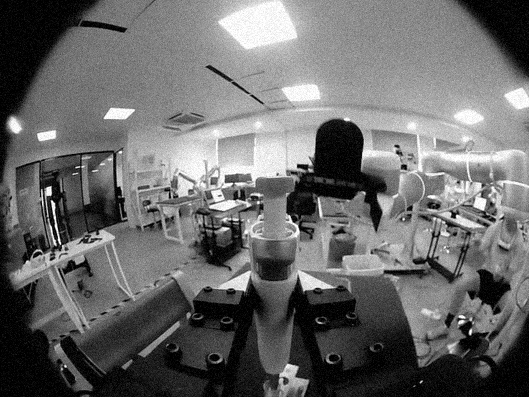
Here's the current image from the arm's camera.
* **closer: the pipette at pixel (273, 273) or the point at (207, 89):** The pipette at pixel (273, 273).
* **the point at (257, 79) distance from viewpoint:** 2.10 meters.
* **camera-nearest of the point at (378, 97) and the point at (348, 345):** The point at (348, 345).
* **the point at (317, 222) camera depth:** 3.98 meters.
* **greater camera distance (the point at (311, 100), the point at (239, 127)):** The point at (239, 127).
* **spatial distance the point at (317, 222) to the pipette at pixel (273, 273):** 4.02 meters.
